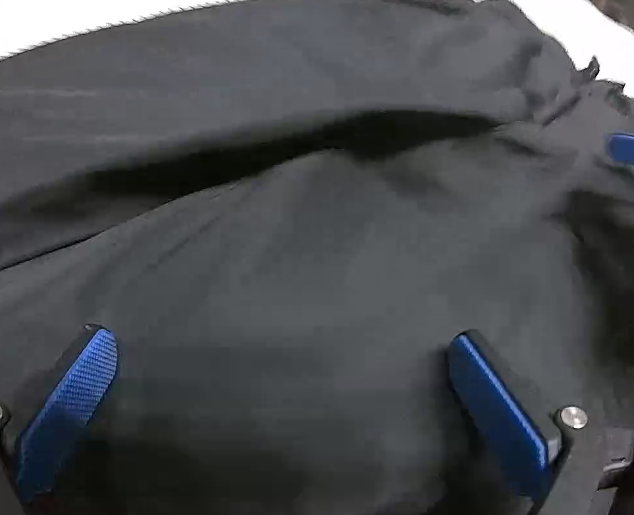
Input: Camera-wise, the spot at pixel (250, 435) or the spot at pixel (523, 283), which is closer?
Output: The spot at pixel (250, 435)
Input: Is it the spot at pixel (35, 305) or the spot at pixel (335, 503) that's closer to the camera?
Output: The spot at pixel (335, 503)
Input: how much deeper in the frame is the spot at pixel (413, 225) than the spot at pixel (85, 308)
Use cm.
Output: 4.0cm
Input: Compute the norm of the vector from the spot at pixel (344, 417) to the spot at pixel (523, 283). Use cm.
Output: 9.7cm
